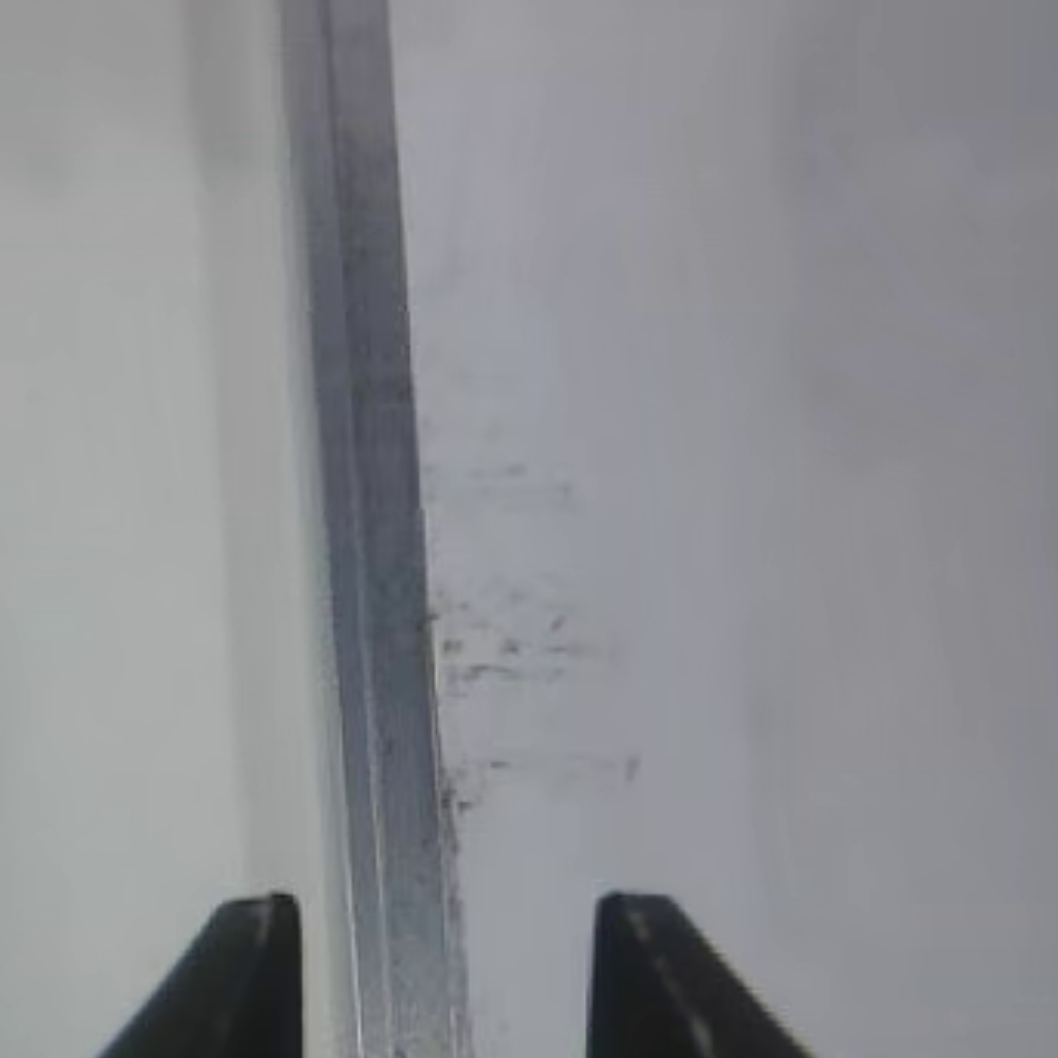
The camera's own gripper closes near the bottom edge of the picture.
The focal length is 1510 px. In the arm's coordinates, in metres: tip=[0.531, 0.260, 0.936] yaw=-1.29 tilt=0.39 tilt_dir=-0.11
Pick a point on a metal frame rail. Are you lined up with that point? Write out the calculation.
Metal frame rail: at (374, 692)
Where the gripper would land: (311, 803)
Gap right in the picture ≈ 0.011 m
Gap up in the picture ≈ 0.019 m
Picture right, in the arm's axes = (cos(yaw), sin(yaw)) = (cos(-1.29), sin(-1.29)) = (0.277, -0.961)
Picture up, in the arm's axes = (-sin(yaw), cos(yaw)) = (0.961, 0.277)
Move = gap right × picture right + gap up × picture up = 0.011 × (0.277, -0.961) + 0.019 × (0.961, 0.277) = (0.021, -0.005) m
Target = tip + move = (0.531, 0.260) + (0.021, -0.005) = (0.552, 0.255) m
Length of the move = √(0.021² + (-0.005)²) = 0.022 m
Lined up (within 0.02 m)? 0.022 ≥ 0.02, so no
